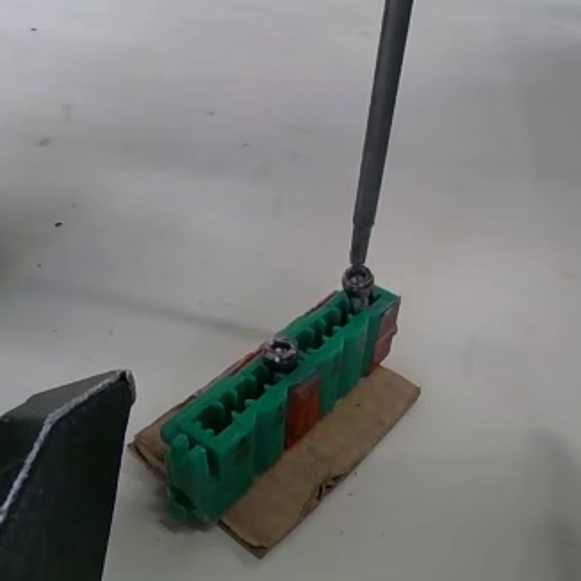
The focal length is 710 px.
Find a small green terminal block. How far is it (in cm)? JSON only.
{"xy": [255, 410], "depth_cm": 9.9}
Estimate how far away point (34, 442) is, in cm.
7.1
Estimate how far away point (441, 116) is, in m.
0.205
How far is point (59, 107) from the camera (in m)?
0.194
